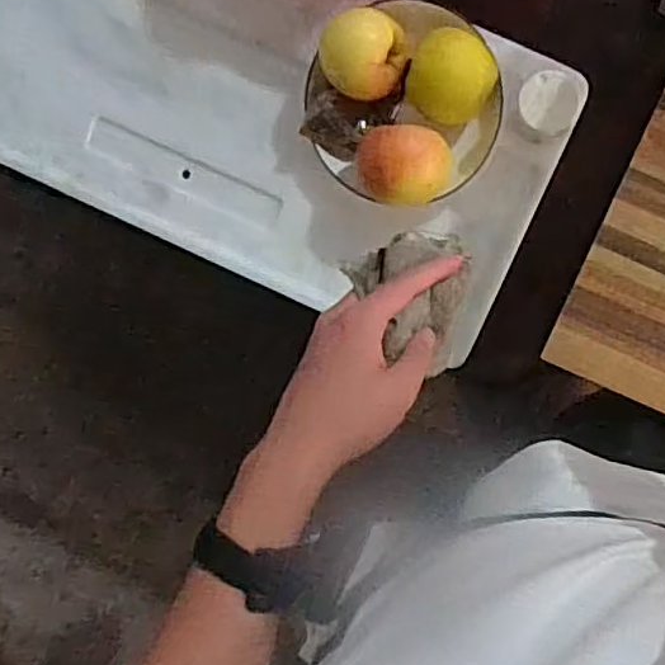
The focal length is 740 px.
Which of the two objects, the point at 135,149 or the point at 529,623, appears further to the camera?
the point at 135,149

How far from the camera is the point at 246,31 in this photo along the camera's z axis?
69.5 cm

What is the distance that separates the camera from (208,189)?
2.392 ft

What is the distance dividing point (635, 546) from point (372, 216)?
38.2 cm

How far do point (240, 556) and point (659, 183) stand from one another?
48.3cm

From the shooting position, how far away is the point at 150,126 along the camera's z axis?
733 millimetres

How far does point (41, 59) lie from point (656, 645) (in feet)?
2.378

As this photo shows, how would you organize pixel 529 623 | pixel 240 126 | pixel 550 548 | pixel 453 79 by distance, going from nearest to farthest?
1. pixel 529 623
2. pixel 550 548
3. pixel 453 79
4. pixel 240 126

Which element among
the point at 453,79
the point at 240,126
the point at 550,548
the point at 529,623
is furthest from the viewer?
the point at 240,126

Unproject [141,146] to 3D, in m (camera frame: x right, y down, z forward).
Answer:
(-0.179, -0.180, 0.734)

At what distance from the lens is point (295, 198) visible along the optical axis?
0.714 meters

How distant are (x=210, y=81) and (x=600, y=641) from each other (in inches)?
23.05

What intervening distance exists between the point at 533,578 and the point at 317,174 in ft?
1.421

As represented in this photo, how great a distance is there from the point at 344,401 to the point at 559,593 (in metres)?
0.163

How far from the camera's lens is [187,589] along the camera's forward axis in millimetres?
441

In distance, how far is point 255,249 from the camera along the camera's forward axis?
2.382 feet

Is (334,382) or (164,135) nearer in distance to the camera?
(334,382)

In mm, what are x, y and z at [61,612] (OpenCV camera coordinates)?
(-588, 620, 1737)

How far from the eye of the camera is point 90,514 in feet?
5.609

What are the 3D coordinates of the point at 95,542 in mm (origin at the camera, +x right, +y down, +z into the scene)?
(-506, 458, 1701)

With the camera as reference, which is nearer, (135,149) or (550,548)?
(550,548)

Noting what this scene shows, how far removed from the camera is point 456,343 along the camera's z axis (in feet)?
2.236

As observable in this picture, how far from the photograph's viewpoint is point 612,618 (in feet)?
1.219
